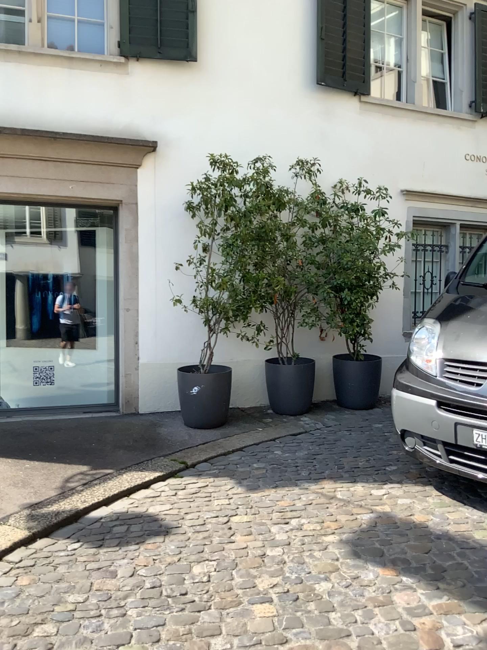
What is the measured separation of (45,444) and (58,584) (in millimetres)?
2182

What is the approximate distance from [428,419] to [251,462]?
4.61ft

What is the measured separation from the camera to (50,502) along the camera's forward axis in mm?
3373

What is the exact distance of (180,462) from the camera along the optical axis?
4117 millimetres

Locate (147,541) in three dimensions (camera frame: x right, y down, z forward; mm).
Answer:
(-525, 1171, 2908)

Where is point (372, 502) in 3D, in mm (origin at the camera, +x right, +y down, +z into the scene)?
(791, 1107, 3330)

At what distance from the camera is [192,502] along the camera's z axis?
341 centimetres

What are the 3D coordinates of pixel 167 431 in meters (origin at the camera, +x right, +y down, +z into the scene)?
(-0.70, 0.98, 4.89)

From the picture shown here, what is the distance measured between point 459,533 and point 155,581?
1.62m

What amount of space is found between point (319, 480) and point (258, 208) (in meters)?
2.48

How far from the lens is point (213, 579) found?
2510mm

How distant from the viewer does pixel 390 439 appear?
4.62m

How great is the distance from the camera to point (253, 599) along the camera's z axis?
234 cm

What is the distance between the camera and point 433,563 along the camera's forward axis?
2578 millimetres

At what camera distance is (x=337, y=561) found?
8.63ft

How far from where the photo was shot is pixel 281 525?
3047mm
